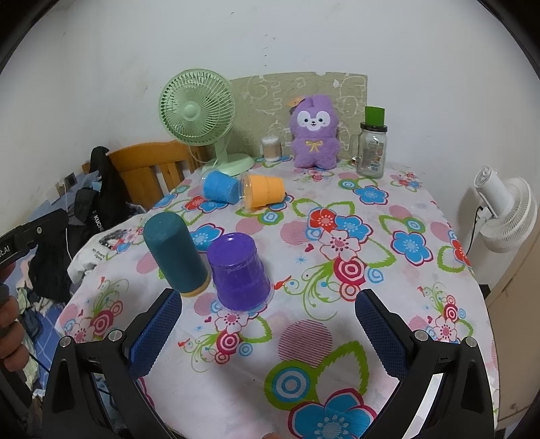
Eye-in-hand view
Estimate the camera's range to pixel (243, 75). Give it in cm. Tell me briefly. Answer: The z-distance from the camera to pixel (243, 75) is 51.8 cm.
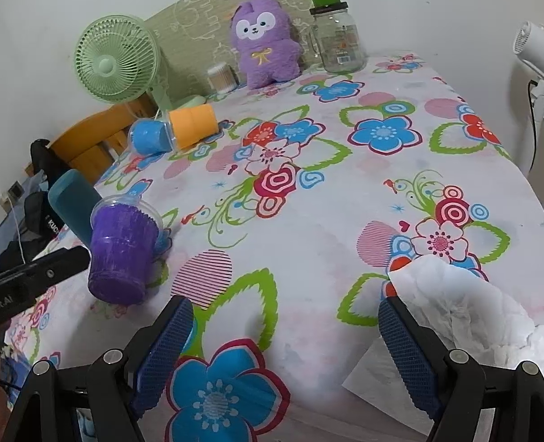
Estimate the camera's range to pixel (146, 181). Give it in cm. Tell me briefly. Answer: The z-distance from the camera to pixel (146, 181) is 40.5 cm.
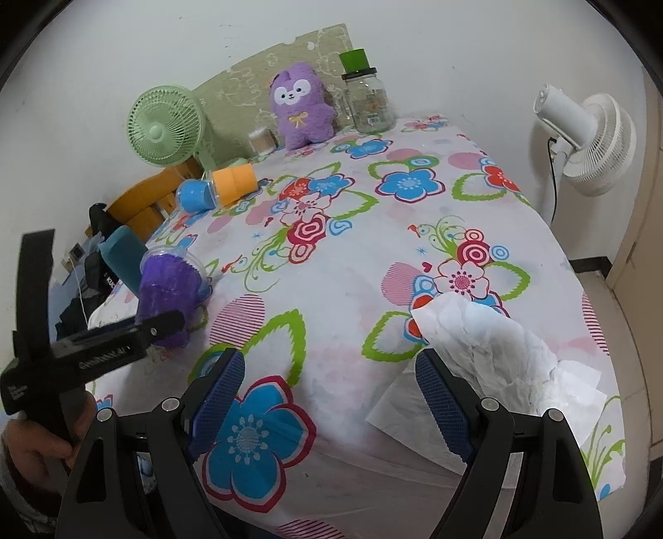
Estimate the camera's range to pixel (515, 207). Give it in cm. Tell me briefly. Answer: The z-distance from the camera to pixel (515, 207) is 19.0 cm.
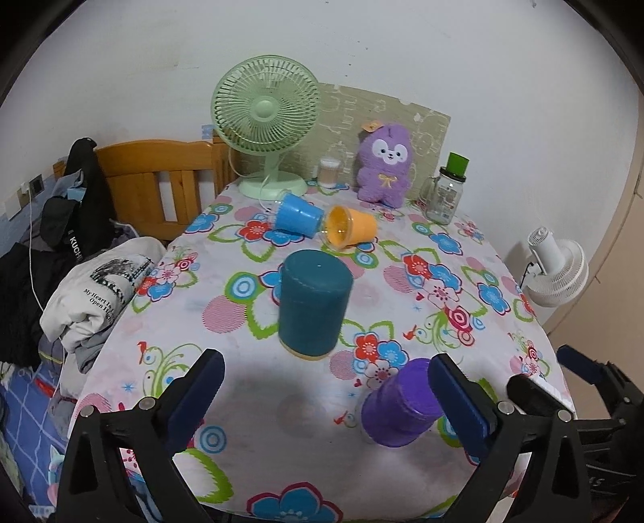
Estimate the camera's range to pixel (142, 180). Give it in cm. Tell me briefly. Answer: The z-distance from the camera to pixel (142, 180) is 61.1 cm.
